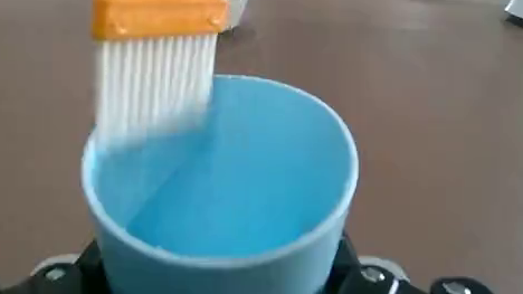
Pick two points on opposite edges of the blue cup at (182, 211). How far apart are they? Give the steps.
Actual span ≈ 5.5 cm
Edges: (92, 211), (346, 211)
Span in the image = 346 − 92 = 254 px
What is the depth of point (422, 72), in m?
0.43
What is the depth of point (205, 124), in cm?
14.1
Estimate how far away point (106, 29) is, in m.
0.10
